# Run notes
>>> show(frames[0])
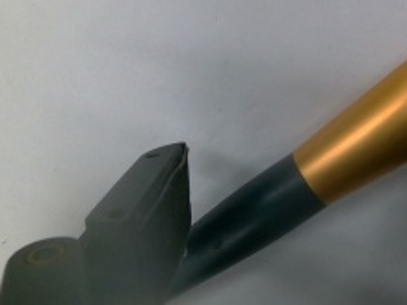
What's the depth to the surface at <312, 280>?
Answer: Roughly 11.6 cm.
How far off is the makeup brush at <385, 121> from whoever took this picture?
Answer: Roughly 8.8 cm.
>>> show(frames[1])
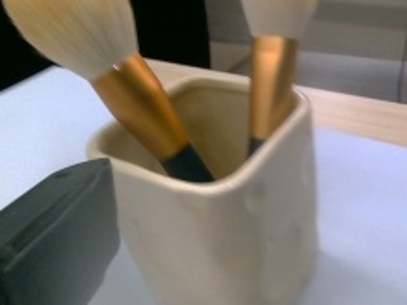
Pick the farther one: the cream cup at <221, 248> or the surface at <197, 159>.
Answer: The surface at <197, 159>.
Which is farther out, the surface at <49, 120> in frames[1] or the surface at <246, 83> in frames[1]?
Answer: The surface at <49, 120> in frames[1].
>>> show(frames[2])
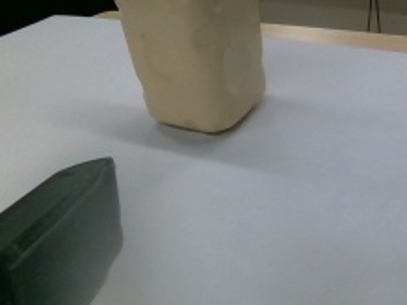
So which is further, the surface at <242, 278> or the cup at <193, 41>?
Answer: The cup at <193, 41>.
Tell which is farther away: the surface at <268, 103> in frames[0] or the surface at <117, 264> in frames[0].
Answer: The surface at <268, 103> in frames[0].
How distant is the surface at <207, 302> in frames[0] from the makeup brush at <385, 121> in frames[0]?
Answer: Roughly 7.9 cm.
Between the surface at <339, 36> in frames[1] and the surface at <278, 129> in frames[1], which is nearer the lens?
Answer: The surface at <278, 129> in frames[1].
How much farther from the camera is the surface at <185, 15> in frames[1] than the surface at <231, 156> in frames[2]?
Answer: 109.2 cm.
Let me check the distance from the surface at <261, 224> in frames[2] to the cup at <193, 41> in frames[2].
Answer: Roughly 12.4 cm.
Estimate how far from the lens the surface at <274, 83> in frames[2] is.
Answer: Roughly 36.9 cm.
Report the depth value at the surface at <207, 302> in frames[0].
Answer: Roughly 12.9 cm.
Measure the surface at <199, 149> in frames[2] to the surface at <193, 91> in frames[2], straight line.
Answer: Roughly 4.3 cm.
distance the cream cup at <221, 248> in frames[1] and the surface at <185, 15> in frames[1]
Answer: Roughly 131.8 cm.
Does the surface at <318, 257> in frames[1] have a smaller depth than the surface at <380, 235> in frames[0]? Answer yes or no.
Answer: No.
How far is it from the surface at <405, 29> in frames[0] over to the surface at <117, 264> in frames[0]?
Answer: Roughly 8.7 cm.
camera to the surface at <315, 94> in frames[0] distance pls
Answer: Roughly 10.6 cm.
